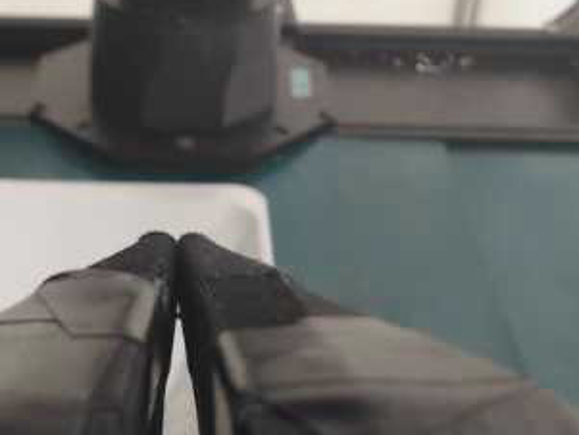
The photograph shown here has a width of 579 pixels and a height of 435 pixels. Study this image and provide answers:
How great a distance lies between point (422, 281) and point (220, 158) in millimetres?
132

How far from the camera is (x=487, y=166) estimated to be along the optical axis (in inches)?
27.59

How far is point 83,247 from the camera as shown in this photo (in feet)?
1.559

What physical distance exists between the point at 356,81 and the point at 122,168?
19.6 cm

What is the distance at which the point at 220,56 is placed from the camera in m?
0.645

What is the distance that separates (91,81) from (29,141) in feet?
0.167

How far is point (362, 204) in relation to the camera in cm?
65.0

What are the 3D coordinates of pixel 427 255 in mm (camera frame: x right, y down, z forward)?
(68, 19, 614)

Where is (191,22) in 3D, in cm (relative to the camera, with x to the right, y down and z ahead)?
(-5.1, -10.1, 63.1)

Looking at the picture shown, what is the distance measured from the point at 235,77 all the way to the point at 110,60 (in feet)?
0.227

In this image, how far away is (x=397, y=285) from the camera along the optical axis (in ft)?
1.927

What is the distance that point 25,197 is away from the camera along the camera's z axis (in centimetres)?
45.6

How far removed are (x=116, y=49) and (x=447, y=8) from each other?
615 millimetres

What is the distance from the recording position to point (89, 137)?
66.5cm

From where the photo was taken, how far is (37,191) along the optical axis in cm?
45.7

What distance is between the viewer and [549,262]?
24.29 inches

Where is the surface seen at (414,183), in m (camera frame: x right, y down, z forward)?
(0.068, -0.018, 0.674)

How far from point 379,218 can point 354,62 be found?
0.660 ft
